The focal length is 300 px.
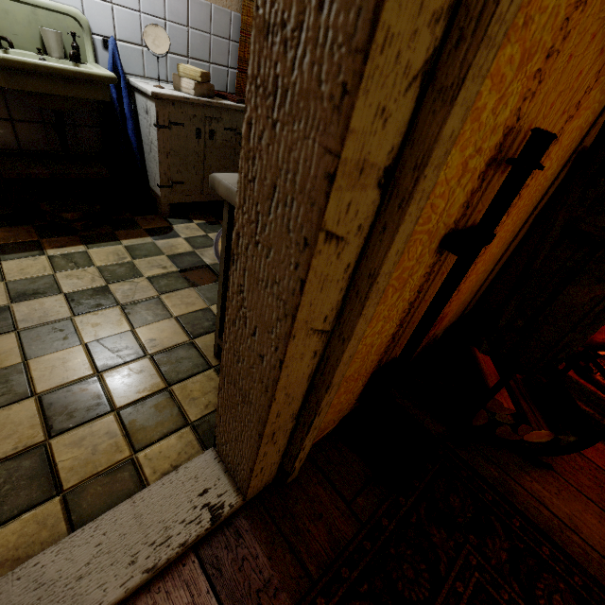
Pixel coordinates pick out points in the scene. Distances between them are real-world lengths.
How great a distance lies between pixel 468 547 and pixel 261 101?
58.6 inches

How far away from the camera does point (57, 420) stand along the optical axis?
1122 millimetres

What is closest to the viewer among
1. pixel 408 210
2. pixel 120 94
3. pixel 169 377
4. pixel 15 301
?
pixel 408 210

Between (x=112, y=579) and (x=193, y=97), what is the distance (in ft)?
8.51

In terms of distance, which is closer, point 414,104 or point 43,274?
point 414,104

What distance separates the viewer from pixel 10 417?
1095 mm

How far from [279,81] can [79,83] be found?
2.06 m

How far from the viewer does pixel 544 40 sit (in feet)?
1.87

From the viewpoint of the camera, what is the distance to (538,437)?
1380 mm

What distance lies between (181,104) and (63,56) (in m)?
0.70

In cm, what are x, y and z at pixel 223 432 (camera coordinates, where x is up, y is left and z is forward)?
(-43, 26, 101)

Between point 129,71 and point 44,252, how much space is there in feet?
4.89

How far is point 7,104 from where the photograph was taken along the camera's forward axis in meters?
1.94

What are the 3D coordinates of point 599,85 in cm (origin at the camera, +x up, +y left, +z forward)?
(70, -96, 97)

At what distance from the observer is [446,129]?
43 cm

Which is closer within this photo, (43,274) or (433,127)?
(433,127)

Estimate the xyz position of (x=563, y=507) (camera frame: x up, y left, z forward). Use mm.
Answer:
(-877, -1121, 1297)

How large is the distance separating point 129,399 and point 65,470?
297 millimetres

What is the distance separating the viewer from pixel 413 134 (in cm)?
45

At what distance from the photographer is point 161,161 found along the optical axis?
7.49ft

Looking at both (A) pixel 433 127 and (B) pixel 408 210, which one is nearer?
(A) pixel 433 127

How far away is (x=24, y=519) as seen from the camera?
2.92 ft

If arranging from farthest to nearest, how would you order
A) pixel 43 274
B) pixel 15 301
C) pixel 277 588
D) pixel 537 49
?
pixel 43 274
pixel 15 301
pixel 277 588
pixel 537 49
